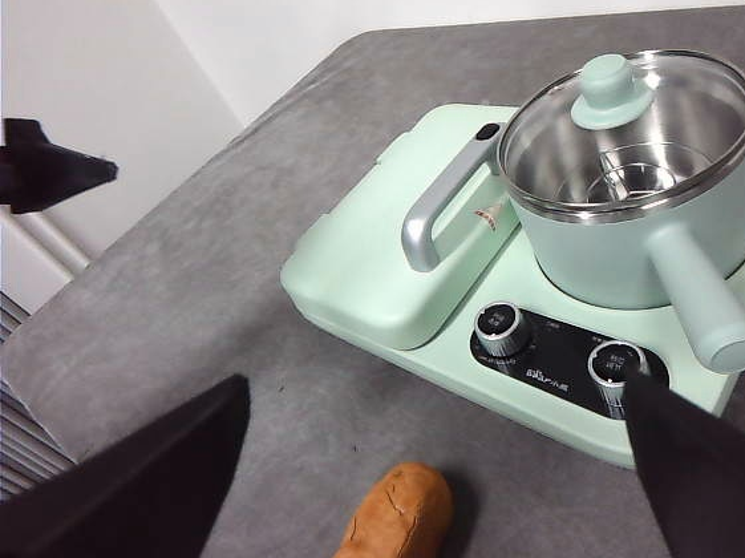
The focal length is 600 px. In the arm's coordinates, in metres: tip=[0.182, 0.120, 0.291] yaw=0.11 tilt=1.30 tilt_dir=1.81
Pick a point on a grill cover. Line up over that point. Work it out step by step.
Grill cover: at (387, 250)
Where the gripper would land: below the image
Error right in the image: about -0.114 m
Error up in the image: about 0.290 m
Image right, in the arm's axes = (cos(yaw), sin(yaw)) = (cos(0.11), sin(0.11)) = (0.994, 0.110)
Image up, in the arm's axes = (-sin(yaw), cos(yaw)) = (-0.110, 0.994)
Move = error right * image right + error up * image up = -0.114 * (0.994, 0.110) + 0.290 * (-0.110, 0.994) = (-0.145, 0.276) m
Goal = tip + move = (0.182, 0.120) + (-0.145, 0.276) = (0.037, 0.396) m
Length of the move = sqrt((-0.145)^2 + 0.276^2) = 0.312 m
Already lined up (within 0.02 m)? 0.312 >= 0.02, so no
